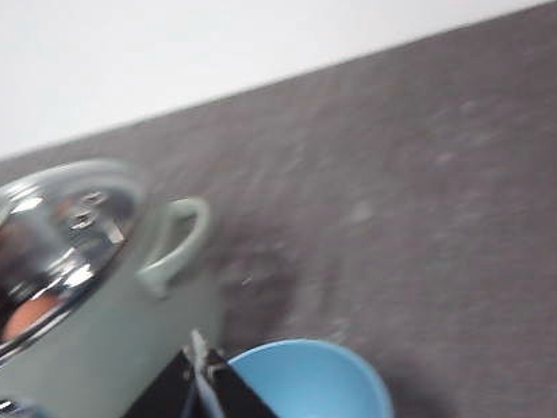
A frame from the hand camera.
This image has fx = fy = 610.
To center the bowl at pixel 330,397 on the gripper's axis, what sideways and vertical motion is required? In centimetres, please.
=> The in-plane displacement from the gripper axis to the bowl at pixel 330,397 amounts to 7.4 centimetres to the right and 12.9 centimetres down.
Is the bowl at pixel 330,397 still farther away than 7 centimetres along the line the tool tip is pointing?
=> Yes
